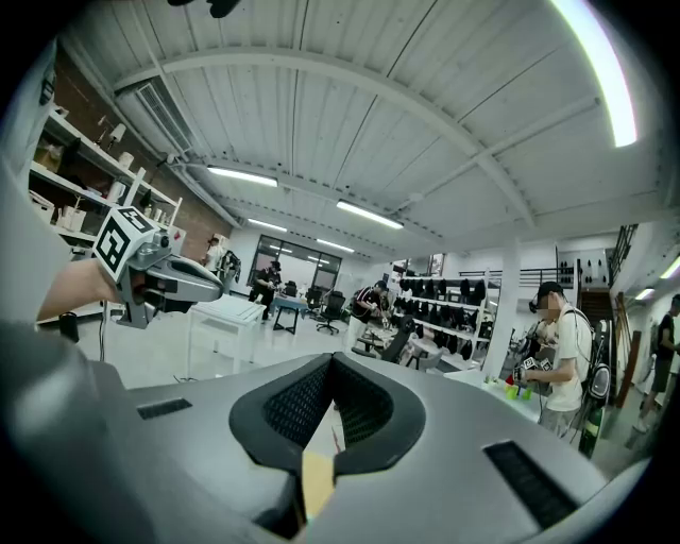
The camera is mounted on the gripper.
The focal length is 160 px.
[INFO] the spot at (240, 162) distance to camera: 2278 mm
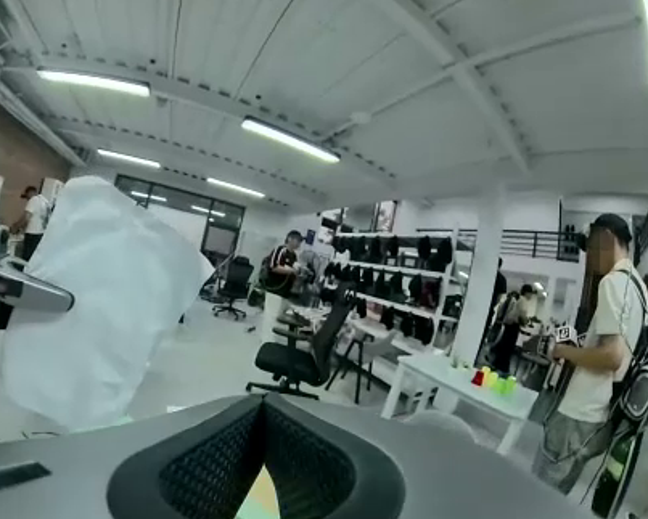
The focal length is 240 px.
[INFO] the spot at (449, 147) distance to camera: 2684 mm
